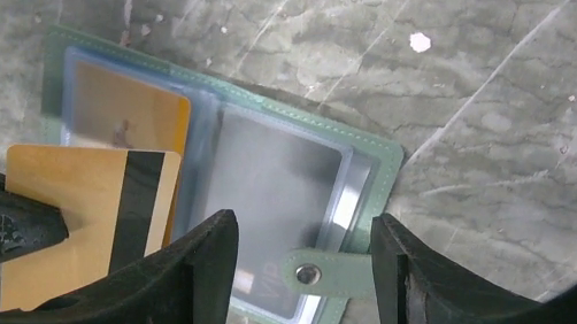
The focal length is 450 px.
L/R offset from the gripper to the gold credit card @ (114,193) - 7.1 cm left.
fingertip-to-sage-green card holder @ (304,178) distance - 4.1 cm.
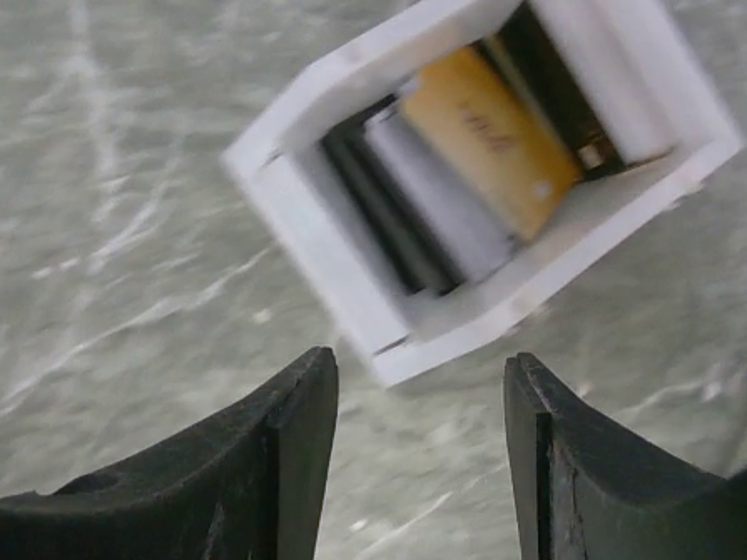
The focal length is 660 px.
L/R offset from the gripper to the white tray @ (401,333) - 1.5 cm left.
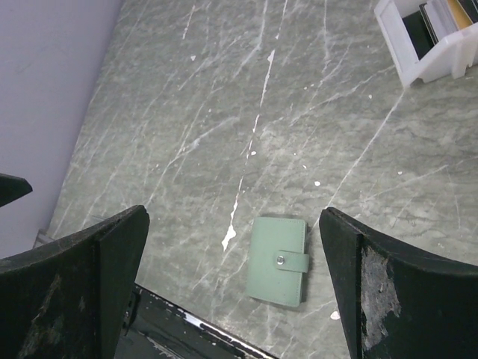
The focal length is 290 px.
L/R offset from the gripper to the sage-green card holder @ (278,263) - 4.5 cm right.
